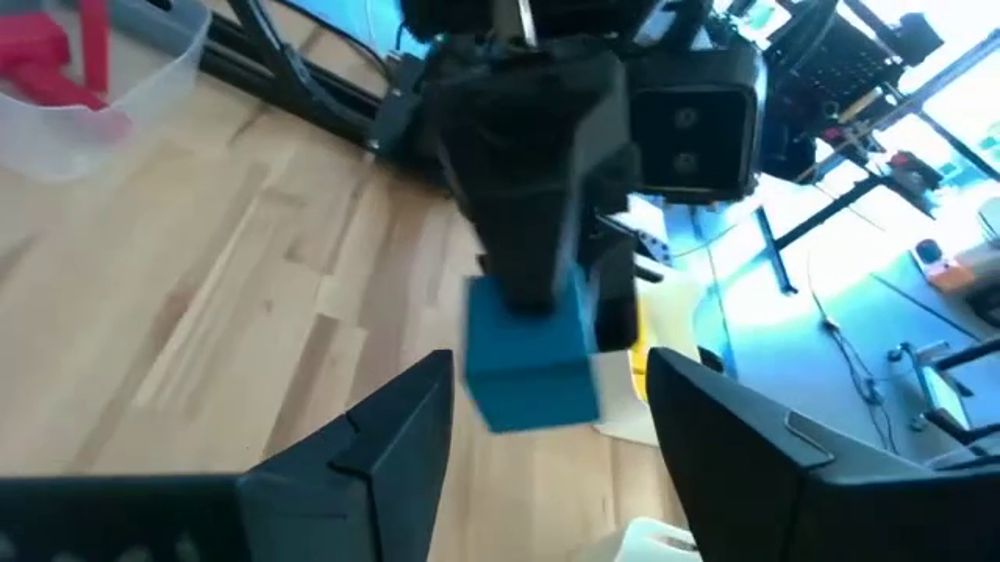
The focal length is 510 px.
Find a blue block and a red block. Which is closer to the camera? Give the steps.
Blue block: at (528, 373), depth ≈ 11.1 cm
Red block: at (33, 36), depth ≈ 39.4 cm
Compare the depths: 11.1 < 39.4
Closer: blue block
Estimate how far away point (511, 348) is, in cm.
11.3
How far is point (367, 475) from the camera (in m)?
0.059
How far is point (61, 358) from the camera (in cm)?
32.0
